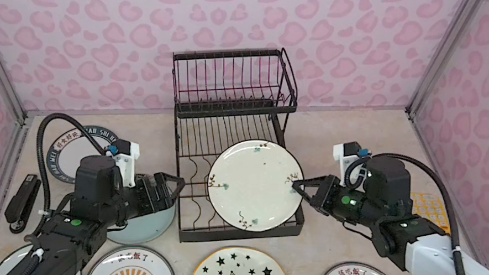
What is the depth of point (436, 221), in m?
0.977
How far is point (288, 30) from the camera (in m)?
1.070
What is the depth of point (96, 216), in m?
0.651
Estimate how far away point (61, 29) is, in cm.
105.6
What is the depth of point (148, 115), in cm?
123.1
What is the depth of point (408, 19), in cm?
103.9
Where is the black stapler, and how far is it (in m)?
(17, 212), 0.969 m
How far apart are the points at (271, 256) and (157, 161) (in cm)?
39.2
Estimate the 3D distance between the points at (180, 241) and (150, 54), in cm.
50.1
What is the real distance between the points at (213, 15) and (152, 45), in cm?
18.0
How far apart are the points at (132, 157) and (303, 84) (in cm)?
64.2
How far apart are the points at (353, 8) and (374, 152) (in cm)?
43.2
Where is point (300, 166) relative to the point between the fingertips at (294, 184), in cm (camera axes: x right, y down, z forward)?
1.4, -3.6, 0.8
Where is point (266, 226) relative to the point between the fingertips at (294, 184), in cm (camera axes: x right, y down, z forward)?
-6.1, 7.9, -2.7
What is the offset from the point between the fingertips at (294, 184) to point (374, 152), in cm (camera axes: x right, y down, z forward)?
13.4, -6.5, -7.2
